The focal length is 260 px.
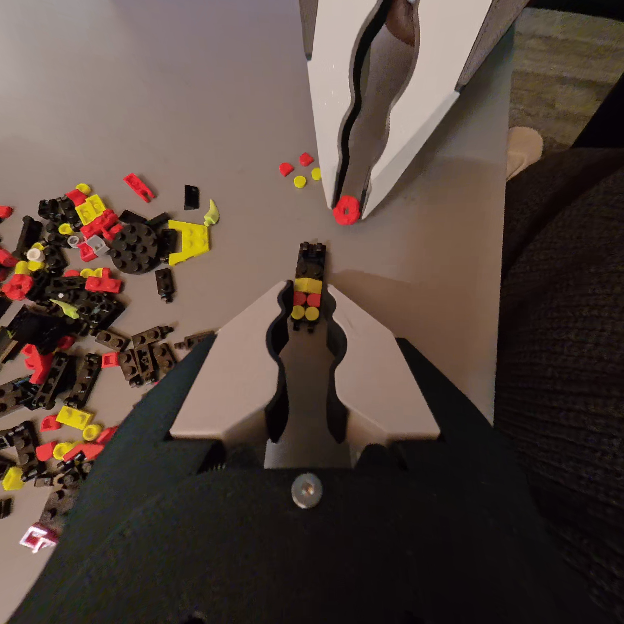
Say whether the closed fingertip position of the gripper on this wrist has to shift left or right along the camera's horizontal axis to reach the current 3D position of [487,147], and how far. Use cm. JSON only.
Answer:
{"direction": "right", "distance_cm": 12.4}

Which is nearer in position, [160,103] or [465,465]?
[465,465]

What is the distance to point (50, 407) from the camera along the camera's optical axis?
5.42 inches

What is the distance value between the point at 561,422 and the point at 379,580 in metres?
0.110

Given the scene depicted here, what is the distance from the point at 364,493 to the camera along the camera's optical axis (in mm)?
50

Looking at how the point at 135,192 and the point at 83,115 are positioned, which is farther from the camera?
the point at 83,115

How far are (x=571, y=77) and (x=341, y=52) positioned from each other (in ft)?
5.668

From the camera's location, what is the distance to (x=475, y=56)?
9.9 centimetres

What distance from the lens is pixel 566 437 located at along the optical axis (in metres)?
0.101

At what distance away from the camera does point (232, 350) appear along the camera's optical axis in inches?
3.50

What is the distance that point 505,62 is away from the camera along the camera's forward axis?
20.3 cm

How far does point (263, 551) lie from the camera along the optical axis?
43 mm

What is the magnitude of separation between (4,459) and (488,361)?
26.5cm

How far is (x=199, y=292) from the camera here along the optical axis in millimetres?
160

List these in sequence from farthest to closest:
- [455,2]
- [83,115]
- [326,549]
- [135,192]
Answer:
[83,115], [135,192], [455,2], [326,549]

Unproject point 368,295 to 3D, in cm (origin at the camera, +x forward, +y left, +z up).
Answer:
(15.9, -3.4, 1.0)

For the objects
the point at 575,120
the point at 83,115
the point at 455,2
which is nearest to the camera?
the point at 455,2

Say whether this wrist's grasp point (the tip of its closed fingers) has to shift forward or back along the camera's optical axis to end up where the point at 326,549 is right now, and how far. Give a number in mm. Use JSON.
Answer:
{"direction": "back", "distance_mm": 110}

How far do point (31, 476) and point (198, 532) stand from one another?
0.156 m

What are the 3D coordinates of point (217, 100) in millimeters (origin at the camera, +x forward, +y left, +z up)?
(196, 71, 158)

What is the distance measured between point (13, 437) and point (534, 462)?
0.252 meters

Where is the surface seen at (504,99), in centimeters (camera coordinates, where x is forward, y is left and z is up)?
(19.4, -14.3, 15.8)

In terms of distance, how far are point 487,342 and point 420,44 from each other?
5.66 inches

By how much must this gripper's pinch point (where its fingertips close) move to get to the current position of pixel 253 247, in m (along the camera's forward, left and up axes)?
(0.014, 0.037, 0.027)

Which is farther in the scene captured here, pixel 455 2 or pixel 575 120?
pixel 575 120

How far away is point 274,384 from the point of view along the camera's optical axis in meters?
0.076

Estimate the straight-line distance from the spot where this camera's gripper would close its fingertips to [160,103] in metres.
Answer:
0.185
